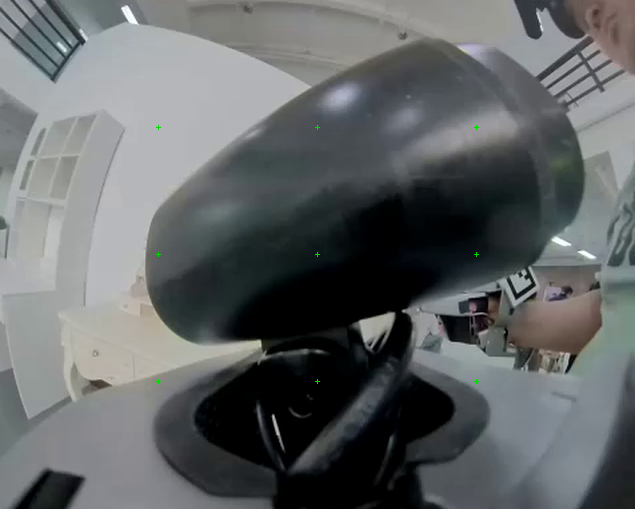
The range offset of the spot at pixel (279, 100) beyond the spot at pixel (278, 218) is 105.9 cm.
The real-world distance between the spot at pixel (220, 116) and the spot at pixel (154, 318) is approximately 126.6 cm.
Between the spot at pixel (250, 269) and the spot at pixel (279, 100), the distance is 148.3 cm.
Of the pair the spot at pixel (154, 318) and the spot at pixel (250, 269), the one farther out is the spot at pixel (154, 318).
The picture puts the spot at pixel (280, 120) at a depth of 6.1 cm.
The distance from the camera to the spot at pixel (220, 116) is 107.5 cm.
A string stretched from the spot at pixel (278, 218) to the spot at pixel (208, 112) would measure 153.6 cm.
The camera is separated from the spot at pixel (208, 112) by 106.6 cm.
